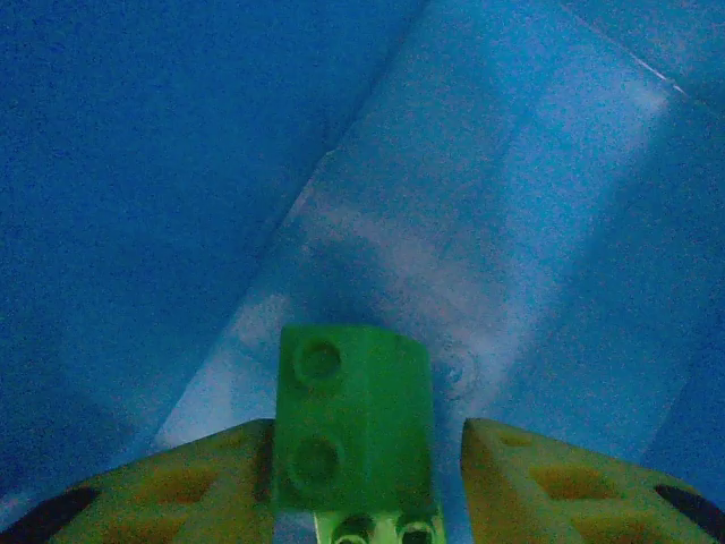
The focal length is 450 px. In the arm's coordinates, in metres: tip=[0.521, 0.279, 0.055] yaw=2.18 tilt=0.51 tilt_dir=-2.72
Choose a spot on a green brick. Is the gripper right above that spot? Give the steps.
Green brick: pixel (354, 421)
Going straight down, the gripper lands at: (370, 441)
Error right in the picture ≈ -0.005 m
Error up in the picture ≈ 0.010 m
Picture right, in the arm's axes = (cos(yaw), sin(yaw)) = (cos(2.18), sin(2.18)) = (-0.572, 0.820)
Picture up, in the arm's axes = (-sin(yaw), cos(yaw)) = (-0.820, -0.572)
Move = error right * picture right + error up * picture up = -0.005 * (-0.572, 0.820) + 0.010 * (-0.820, -0.572) = (-0.005, -0.010) m
Goal = tip + move = (0.521, 0.279) + (-0.005, -0.010) = (0.516, 0.269) m
Length of the move = sqrt((-0.005)^2 + (-0.010)^2) = 0.011 m
Lined up (within 0.02 m)? 0.011 < 0.02, so yes
